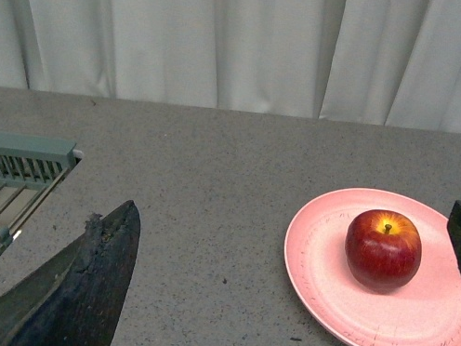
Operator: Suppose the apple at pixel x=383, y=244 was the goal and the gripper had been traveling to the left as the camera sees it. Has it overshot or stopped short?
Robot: overshot
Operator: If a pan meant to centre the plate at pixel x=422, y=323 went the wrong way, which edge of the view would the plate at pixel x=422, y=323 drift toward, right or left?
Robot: right
